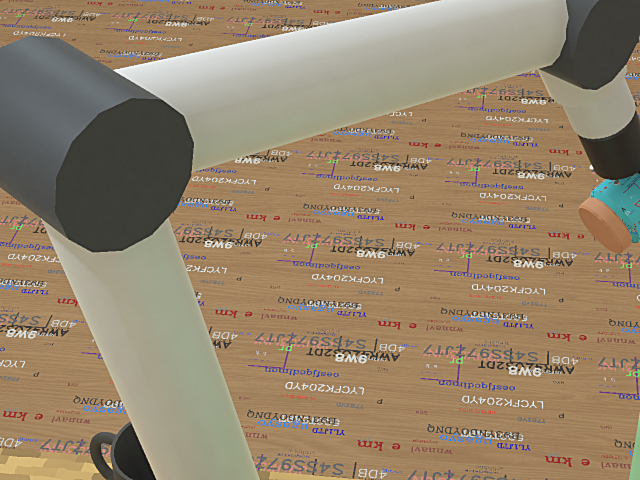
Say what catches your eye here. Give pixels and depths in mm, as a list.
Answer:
- jar (614, 213): 1192 mm

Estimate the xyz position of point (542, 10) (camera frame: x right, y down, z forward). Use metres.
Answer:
(0.171, -0.177, 1.002)

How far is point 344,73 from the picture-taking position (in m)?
0.837

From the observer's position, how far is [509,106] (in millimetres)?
3333

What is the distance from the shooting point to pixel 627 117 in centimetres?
112.8

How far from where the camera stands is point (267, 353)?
8.547 ft

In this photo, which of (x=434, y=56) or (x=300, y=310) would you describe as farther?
(x=300, y=310)

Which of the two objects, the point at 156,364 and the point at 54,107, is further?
the point at 156,364

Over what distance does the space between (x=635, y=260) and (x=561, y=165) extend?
389 millimetres

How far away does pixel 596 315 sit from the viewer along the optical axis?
104.93 inches

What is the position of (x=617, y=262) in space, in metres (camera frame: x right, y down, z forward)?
(0.640, 0.048, 2.803)

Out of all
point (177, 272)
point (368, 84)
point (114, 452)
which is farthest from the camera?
point (114, 452)

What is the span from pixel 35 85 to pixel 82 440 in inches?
71.38

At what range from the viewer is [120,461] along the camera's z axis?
1.111 metres

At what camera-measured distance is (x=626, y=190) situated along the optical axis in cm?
119.4

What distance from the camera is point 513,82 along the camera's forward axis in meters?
3.429

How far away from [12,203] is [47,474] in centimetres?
194.9

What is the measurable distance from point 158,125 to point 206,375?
210mm
